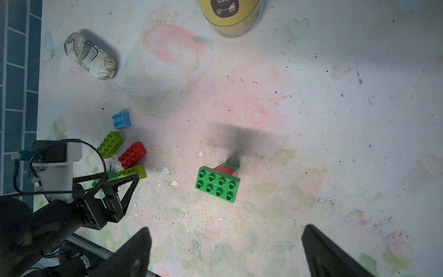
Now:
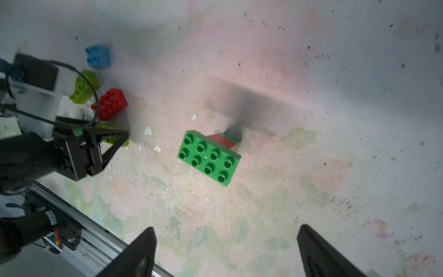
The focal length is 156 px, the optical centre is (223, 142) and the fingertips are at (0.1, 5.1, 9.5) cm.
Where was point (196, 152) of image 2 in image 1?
[208, 182]
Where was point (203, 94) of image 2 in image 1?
[205, 135]
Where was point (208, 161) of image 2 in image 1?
[217, 187]
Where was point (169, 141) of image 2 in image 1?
[183, 176]
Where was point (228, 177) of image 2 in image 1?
[233, 195]
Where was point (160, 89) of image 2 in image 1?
[171, 136]
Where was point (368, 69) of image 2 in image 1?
[319, 100]
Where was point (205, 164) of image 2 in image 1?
[215, 189]
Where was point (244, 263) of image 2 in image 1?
[260, 270]
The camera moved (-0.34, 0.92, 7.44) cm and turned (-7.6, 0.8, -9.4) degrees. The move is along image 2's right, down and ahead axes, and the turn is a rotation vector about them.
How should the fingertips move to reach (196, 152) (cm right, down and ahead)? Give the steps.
Match in image 1: (208, 182)
Lens distortion: small
With the camera's turn undone = (208, 182) rotated by (7.6, -0.8, 9.4) degrees = (202, 158)
Disparity in x = 202 − 196 = 6 px, too small to triangulate
Estimated depth ≈ 16.5 cm
Right of the camera = (x − centre x) × depth ÷ focal length = (196 − 223) × 16.5 ÷ 156 = -2.9 cm
Down from the camera = (y − centre y) × depth ÷ focal length = (152 − 142) × 16.5 ÷ 156 = 1.1 cm
From the fingertips = (right, down, depth) − fingertips = (-2.9, 1.1, 16.5) − (0.1, 5.1, 9.5) = (-3.0, -4.0, 7.0) cm
Between the fingers? no
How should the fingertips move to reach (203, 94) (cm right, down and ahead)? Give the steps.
Match in image 1: (205, 135)
Lens distortion: small, but non-square pixels can throw off triangulation
Estimated depth ≈ 26.2 cm
Right of the camera ≈ -3.4 cm
Down from the camera ≈ -7.6 cm
From the fingertips = (right, down, depth) − fingertips = (-3.4, -7.6, 26.2) − (0.1, 5.1, 9.5) = (-3.5, -12.7, 16.7) cm
Between the fingers? no
